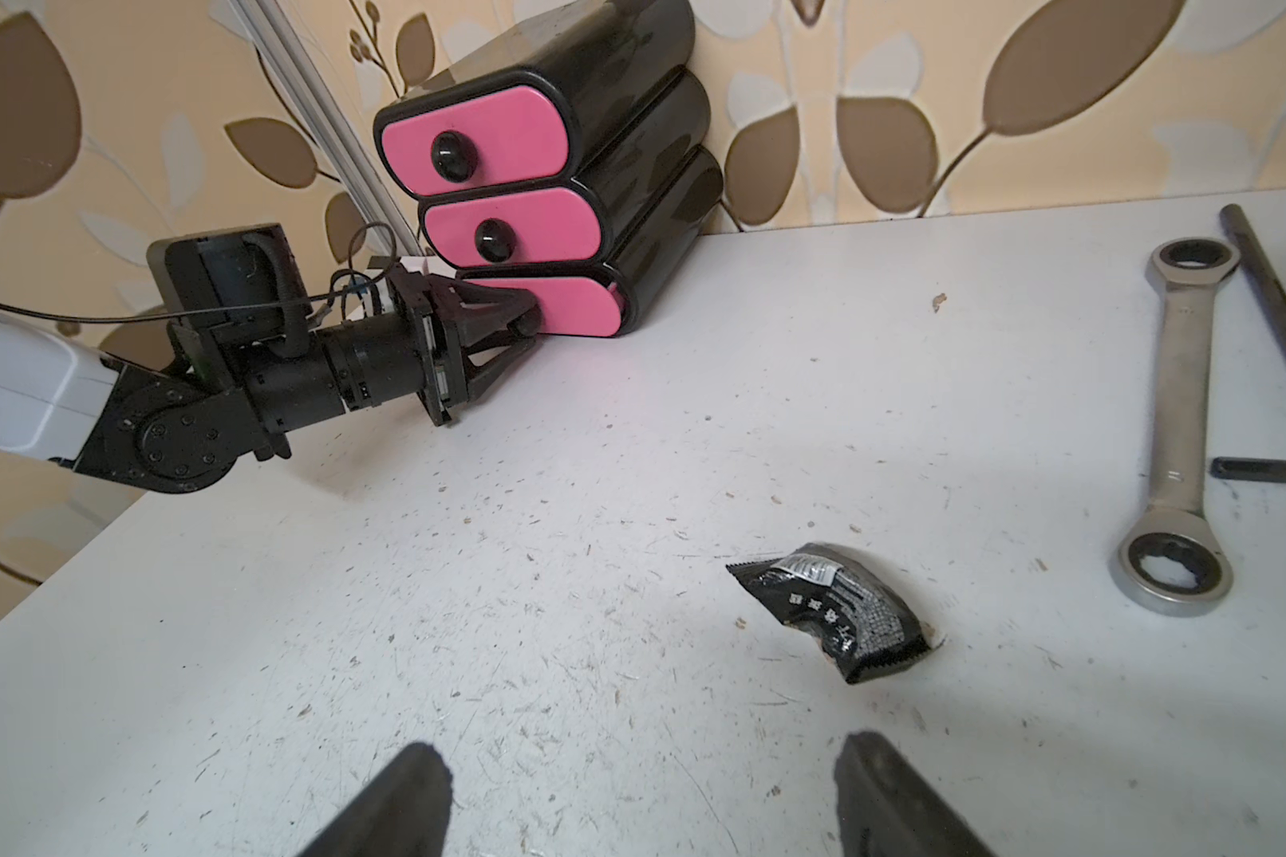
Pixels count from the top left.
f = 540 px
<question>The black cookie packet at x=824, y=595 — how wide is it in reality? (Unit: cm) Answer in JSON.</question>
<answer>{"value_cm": 3.5}</answer>
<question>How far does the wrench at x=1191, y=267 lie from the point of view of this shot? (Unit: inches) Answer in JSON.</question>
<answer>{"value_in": 11.8}</answer>
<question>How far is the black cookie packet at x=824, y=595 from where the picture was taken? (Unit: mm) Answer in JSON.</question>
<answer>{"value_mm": 223}</answer>
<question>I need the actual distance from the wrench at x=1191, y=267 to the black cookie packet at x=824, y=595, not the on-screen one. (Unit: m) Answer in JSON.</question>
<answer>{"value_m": 0.291}</answer>
